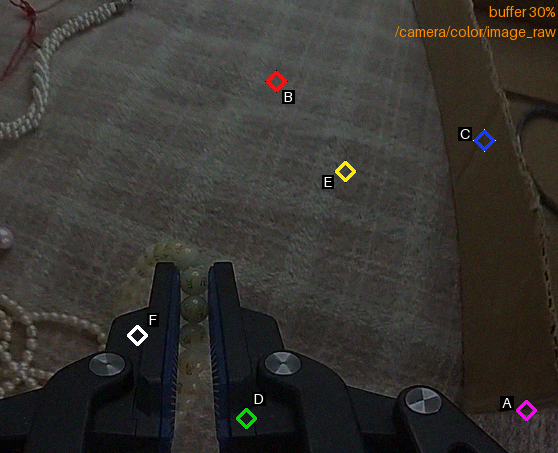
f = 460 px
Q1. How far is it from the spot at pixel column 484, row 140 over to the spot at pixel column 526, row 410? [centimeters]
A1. 10.0 cm

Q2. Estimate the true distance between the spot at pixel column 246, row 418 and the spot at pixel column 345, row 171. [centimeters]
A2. 14.3 cm

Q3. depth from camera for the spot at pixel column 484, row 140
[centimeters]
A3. 16.4 cm

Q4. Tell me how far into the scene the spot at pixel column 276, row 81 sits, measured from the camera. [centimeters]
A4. 21.8 cm

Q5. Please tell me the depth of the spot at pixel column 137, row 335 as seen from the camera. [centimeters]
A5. 8.9 cm

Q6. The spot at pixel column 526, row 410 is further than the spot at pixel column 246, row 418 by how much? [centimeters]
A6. 5.6 cm

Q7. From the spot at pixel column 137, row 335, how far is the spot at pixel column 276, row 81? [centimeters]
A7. 16.3 cm

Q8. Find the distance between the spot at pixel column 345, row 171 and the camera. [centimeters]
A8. 19.9 cm

